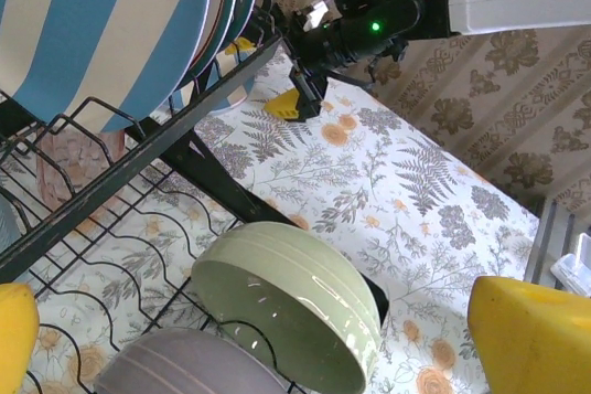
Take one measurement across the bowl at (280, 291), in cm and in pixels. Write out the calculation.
True span ~ 13.8 cm
Edges: (214, 242), (375, 363)
Span in the image = sqrt((375 - 214)**2 + (363 - 242)**2) = 201 px
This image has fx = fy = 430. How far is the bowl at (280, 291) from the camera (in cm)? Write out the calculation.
Distance = focal length * true span / span in the image = 430 * 13.8 / 201 = 29.5 cm
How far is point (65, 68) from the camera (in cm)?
23.8
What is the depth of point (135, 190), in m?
0.47
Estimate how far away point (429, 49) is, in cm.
67.3
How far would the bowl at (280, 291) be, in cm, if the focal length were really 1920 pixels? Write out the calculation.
Distance = focal length * true span / span in the image = 1920 * 13.8 / 201 = 131.8 cm
